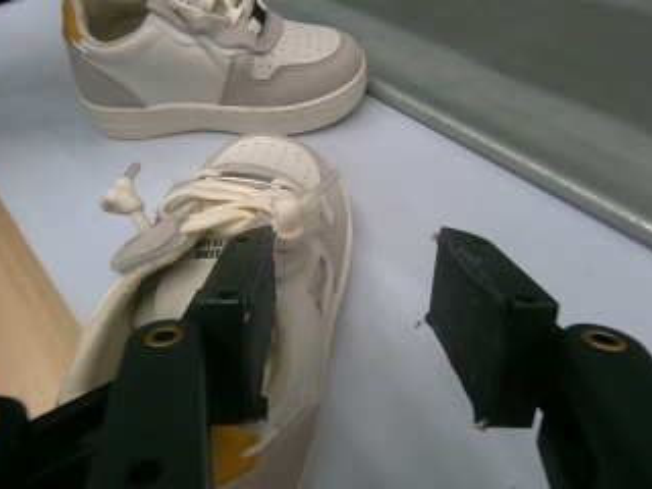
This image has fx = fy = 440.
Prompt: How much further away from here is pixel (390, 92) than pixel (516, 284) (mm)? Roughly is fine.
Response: About 188 millimeters

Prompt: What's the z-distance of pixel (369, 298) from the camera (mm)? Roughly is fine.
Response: About 180 millimeters

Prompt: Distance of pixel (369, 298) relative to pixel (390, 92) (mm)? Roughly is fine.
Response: About 141 millimeters

